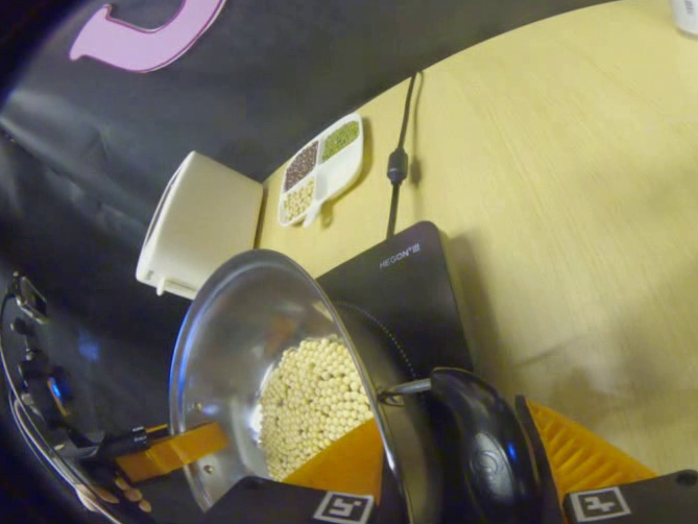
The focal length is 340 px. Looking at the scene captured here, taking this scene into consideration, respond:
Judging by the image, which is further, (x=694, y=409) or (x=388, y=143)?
(x=388, y=143)

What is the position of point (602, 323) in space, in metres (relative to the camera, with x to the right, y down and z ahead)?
(0.152, 0.043, 0.157)

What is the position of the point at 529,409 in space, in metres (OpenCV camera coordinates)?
(0.069, 0.069, 0.109)

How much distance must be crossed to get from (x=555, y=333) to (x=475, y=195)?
0.15 metres

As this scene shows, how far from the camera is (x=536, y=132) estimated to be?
241mm

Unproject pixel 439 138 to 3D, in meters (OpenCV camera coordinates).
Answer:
(0.088, -0.151, 0.326)

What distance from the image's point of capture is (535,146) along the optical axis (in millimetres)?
237

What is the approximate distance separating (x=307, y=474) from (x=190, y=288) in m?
0.45

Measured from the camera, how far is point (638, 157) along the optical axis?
0.17 meters

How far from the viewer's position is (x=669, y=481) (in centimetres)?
3.5

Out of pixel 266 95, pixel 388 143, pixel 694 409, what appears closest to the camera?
pixel 694 409

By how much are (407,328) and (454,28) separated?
0.44 m

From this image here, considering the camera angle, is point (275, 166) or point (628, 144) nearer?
point (628, 144)

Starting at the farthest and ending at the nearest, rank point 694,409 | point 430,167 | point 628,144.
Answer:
1. point 430,167
2. point 628,144
3. point 694,409

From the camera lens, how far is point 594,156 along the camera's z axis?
0.19 metres

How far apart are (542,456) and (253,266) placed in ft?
0.72

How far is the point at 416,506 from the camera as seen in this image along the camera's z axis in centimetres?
8.5

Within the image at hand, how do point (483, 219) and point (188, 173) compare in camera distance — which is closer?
point (483, 219)

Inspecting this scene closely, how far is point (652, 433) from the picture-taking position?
107 mm

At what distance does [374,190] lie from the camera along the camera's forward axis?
1.189 ft

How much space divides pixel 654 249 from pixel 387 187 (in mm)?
265

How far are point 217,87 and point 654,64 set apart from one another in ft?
1.83

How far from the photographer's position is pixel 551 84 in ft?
0.81
